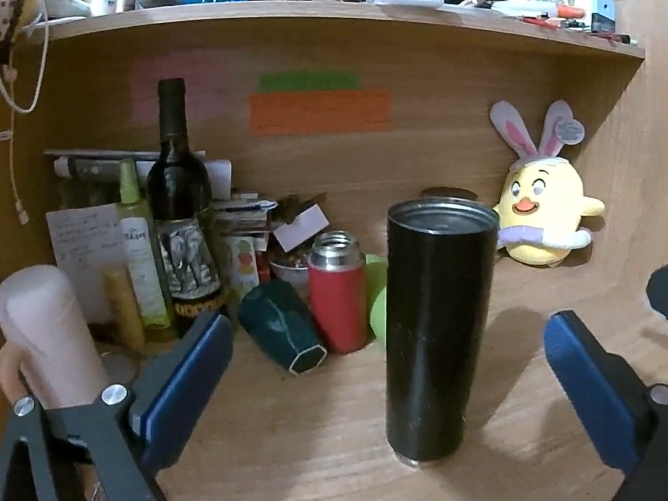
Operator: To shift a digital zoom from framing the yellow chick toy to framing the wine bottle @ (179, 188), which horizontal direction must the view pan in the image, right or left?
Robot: left
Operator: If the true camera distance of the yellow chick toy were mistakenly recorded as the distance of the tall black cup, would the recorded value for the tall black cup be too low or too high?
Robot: too high
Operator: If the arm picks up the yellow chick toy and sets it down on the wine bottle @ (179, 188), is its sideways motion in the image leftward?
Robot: yes
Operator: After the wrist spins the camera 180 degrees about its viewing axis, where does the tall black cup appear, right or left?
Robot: left
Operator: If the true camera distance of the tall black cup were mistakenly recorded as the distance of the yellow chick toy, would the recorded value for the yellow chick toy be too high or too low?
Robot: too low
